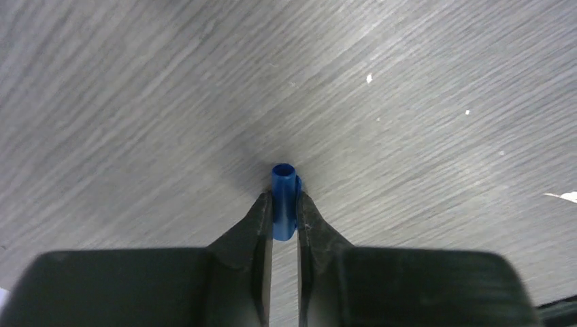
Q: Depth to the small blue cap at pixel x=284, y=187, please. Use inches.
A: 5.2
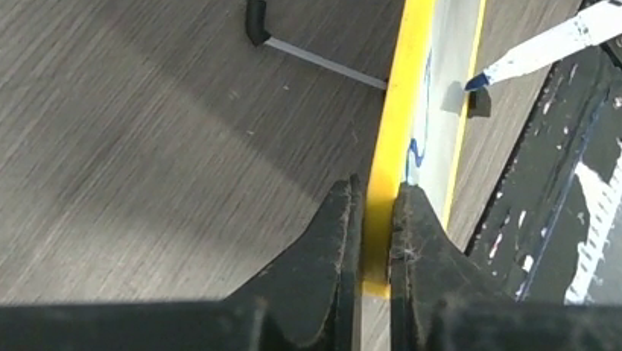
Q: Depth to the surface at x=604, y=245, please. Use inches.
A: 20.9
